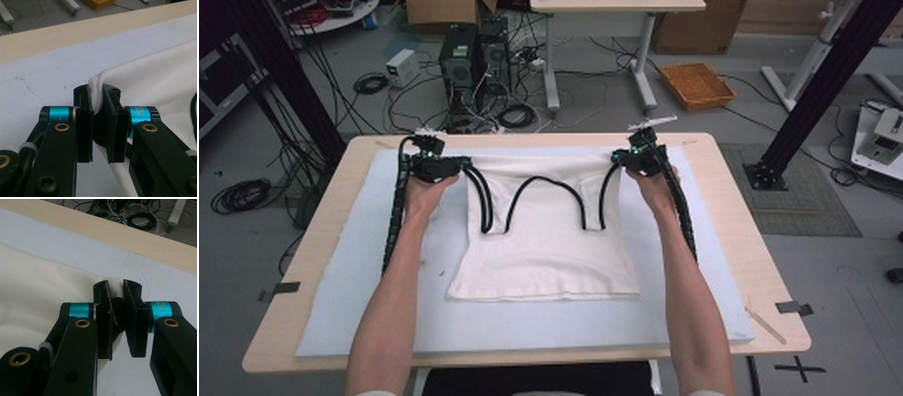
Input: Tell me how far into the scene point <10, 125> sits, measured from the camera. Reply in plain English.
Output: The camera is 17.0 centimetres from point <10, 125>.
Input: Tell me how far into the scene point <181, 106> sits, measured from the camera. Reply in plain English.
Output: The camera is 23.7 centimetres from point <181, 106>.
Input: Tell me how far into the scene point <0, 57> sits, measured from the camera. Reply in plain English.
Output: The camera is 23.5 centimetres from point <0, 57>.
